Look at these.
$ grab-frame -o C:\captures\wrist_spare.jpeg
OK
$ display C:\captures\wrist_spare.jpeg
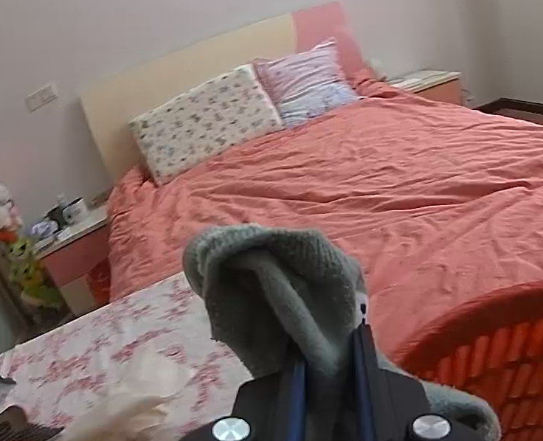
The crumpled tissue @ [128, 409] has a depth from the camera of 0.30 meters.
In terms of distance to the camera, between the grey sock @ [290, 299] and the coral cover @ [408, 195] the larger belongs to the coral cover.
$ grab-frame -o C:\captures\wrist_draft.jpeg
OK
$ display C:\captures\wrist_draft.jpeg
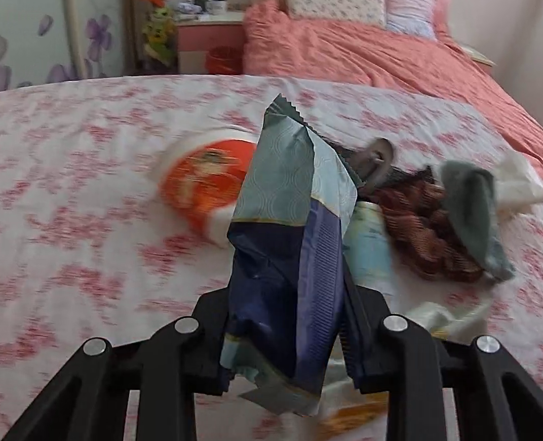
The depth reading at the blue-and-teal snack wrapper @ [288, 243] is 0.08 meters.
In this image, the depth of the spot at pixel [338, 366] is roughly 0.14 meters.
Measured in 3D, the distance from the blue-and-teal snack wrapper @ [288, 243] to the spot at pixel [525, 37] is 3.50 meters.
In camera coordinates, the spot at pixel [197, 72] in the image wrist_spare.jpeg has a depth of 2.23 meters.
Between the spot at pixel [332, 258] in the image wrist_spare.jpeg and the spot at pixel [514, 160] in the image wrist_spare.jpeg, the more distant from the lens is the spot at pixel [514, 160] in the image wrist_spare.jpeg.
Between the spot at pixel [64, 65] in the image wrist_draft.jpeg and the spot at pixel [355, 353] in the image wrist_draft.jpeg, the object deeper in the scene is the spot at pixel [64, 65] in the image wrist_draft.jpeg.
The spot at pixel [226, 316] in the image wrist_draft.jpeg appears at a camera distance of 0.08 meters.
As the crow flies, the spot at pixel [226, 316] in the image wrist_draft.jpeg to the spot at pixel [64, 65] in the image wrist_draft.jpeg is 1.62 meters.
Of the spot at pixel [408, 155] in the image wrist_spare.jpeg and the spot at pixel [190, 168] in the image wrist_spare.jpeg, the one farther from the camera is the spot at pixel [190, 168] in the image wrist_spare.jpeg.
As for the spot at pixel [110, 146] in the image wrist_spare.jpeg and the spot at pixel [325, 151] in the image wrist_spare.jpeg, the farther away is the spot at pixel [110, 146] in the image wrist_spare.jpeg.
